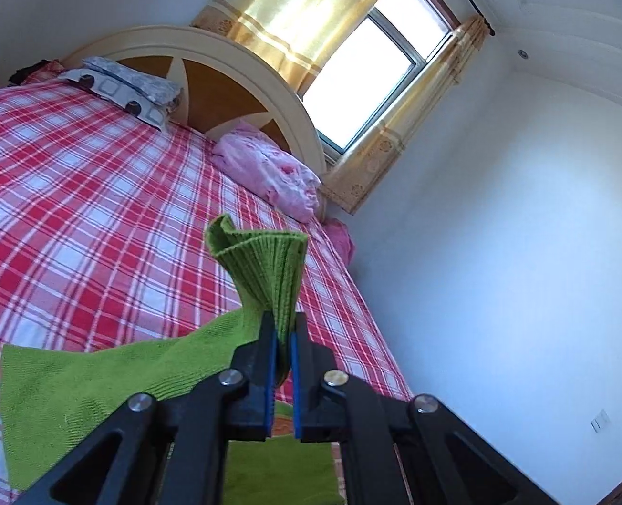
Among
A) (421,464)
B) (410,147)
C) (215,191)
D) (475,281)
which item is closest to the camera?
(421,464)

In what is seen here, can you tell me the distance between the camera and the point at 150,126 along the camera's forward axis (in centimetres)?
104.5

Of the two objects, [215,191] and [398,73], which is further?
[398,73]

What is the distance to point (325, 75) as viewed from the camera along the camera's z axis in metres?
1.59

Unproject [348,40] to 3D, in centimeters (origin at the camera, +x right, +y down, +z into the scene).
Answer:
(27.5, -134.0, 149.5)

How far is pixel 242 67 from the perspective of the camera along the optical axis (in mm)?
1310

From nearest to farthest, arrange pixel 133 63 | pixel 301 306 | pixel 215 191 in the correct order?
1. pixel 301 306
2. pixel 215 191
3. pixel 133 63

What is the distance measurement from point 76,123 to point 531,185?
2315 mm

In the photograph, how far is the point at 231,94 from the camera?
54.43 inches

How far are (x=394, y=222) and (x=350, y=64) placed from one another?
4.089 ft

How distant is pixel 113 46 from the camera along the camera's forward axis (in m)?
1.00

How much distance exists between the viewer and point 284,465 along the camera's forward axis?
1.077 ft

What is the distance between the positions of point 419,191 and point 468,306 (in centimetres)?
101.9

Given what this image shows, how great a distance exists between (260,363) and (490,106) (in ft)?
8.69

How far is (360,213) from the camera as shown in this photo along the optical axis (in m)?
2.11

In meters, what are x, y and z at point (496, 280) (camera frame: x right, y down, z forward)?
(1.101, 0.169, 1.473)

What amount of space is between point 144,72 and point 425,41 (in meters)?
1.89

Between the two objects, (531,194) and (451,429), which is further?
(531,194)

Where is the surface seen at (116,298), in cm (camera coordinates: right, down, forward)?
(-29.1, 7.2, 36.5)

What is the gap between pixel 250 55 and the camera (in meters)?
1.28

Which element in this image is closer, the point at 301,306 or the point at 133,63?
the point at 301,306

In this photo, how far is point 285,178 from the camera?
134.9 cm

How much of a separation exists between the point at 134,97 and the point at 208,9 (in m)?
0.67
